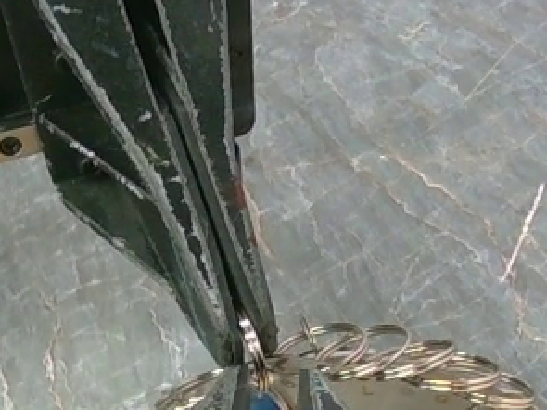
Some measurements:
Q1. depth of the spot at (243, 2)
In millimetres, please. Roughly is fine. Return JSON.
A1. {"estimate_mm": 195}

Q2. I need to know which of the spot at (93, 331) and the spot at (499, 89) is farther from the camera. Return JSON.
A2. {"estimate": "spot at (499, 89)"}

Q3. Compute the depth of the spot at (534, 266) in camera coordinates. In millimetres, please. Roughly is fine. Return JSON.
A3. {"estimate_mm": 349}

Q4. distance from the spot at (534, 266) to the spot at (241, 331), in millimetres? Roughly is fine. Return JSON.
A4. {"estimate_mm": 241}

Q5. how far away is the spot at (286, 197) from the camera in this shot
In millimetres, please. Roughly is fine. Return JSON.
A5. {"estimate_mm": 401}

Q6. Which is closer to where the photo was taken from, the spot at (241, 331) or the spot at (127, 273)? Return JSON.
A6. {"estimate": "spot at (241, 331)"}

